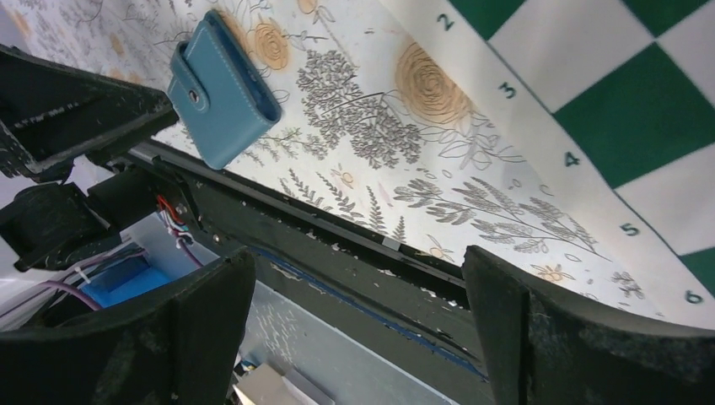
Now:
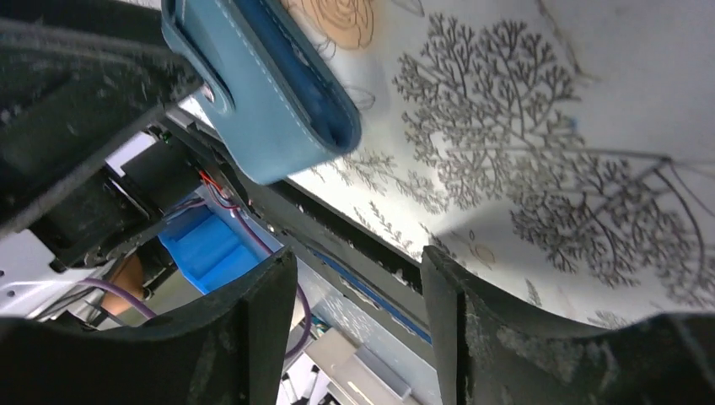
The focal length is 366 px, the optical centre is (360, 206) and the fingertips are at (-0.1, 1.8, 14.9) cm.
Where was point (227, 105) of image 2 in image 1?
[205, 103]
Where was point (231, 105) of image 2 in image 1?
[208, 104]
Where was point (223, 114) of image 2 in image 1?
[202, 110]
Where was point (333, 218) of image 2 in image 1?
[264, 205]
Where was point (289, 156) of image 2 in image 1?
[240, 135]
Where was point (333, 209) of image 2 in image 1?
[267, 194]
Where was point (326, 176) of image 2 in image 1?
[263, 159]
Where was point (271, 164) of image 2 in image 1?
[227, 145]
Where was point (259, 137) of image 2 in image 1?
[221, 127]
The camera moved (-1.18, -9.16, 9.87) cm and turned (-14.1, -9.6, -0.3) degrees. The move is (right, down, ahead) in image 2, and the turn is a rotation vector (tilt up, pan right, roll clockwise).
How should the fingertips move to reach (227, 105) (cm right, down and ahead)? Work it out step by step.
Match in image 1: (205, 103)
Lens distortion: small
Corrected for the turn = (205, 103) rotated by (14.1, 9.6, 0.3) degrees = (262, 5)
Disparity in y = 5 - 105 = -100 px
Pixels from centre = 5 - 206 = -201 px
Depth = (focal length * move down - pixels from centre * move ahead) / disparity = (366 * (-9.16) - (-201) * 9.87) / (-100) = (-3352.56 - (-1983.87)) / (-100) = -1368.69 / (-100) = 13.7 cm
Right of the camera = (x - centre x) * depth / focal length = (227 - 360) * 13.7 / 366 = -5.0 cm
Down from the camera = (y - centre y) * depth / focal length = (105 - 206) * 13.7 / 366 = -3.8 cm
From the fingertips = (right, down, depth) - fingertips = (-5.0, -3.8, 13.7) - (-0.1, 1.8, 14.9) = (-4.9, -5.6, -1.2) cm
If I closed now, would that point be between the fingertips? no
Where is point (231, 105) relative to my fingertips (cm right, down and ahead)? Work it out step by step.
Match in image 1: (208, 104)
Lens distortion: small
Corrected for the turn = (208, 104) rotated by (14.1, 9.6, 0.3) degrees = (265, 6)
Disparity in y = 6 - 105 = -99 px
Pixels from centre = 6 - 206 = -200 px
Depth = (focal length * move down - pixels from centre * move ahead) / disparity = (366 * (-9.16) - (-200) * 9.87) / (-99) = (-3352.56 - (-1974)) / (-99) = -1378.56 / (-99) = 13.9 cm
Right of the camera = (x - centre x) * depth / focal length = (231 - 360) * 13.9 / 366 = -4.9 cm
Down from the camera = (y - centre y) * depth / focal length = (105 - 206) * 13.9 / 366 = -3.8 cm
From the fingertips = (right, down, depth) - fingertips = (-4.9, -3.8, 13.9) - (-0.1, 1.8, 14.9) = (-4.8, -5.6, -1.0) cm
If I closed now, would that point be between the fingertips? no
